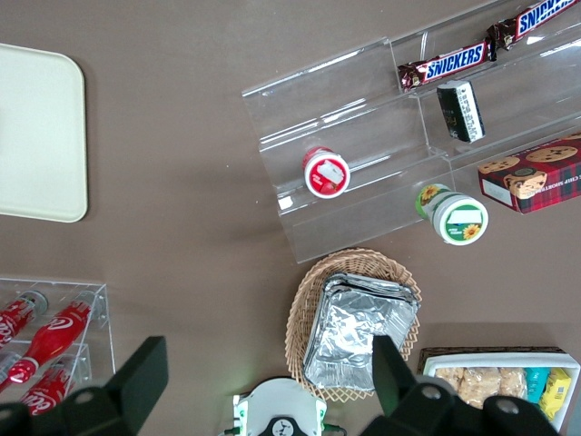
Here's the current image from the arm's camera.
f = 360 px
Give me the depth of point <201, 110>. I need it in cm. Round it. 55
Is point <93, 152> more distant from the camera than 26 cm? yes
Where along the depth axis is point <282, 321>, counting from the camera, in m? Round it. 0.68
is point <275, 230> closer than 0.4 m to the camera no
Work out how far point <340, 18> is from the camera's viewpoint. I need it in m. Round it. 0.52
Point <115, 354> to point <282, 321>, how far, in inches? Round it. 12
